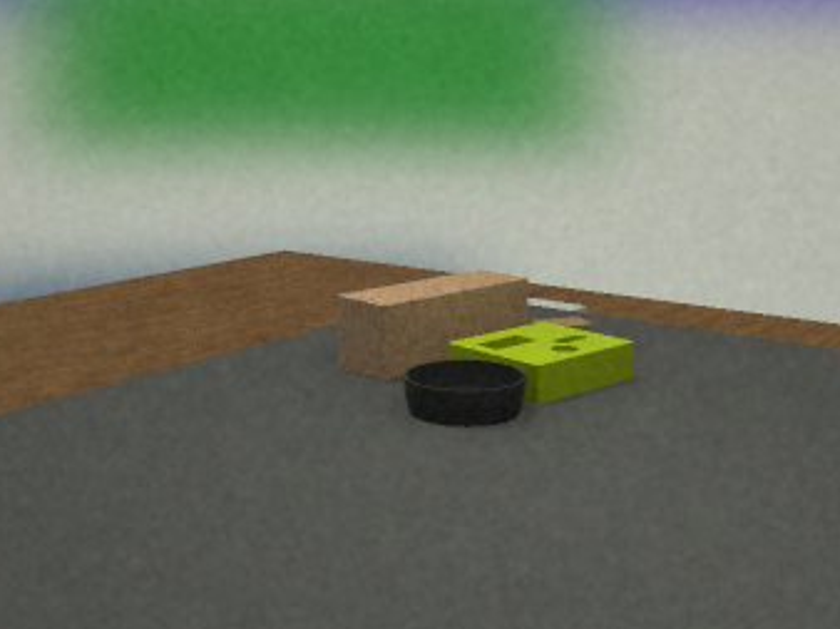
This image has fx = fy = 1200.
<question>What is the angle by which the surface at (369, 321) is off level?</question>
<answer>90 degrees</answer>
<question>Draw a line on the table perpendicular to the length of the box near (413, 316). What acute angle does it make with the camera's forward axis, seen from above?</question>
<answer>44 degrees</answer>
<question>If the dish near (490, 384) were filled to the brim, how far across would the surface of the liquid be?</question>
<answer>8.8cm</answer>
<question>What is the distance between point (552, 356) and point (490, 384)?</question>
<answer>5.4cm</answer>
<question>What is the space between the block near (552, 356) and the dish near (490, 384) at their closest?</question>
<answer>0.6cm</answer>
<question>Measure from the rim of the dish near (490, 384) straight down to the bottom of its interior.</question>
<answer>2.1cm</answer>
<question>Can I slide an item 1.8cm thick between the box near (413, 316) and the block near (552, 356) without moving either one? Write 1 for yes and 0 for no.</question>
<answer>1</answer>
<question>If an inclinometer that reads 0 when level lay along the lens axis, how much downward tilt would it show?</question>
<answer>12 degrees</answer>
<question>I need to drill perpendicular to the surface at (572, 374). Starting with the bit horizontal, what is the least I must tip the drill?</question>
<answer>0 degrees</answer>
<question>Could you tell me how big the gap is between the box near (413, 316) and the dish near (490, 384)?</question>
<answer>5.7cm</answer>
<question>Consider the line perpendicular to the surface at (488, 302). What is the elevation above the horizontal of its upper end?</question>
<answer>1 degree</answer>
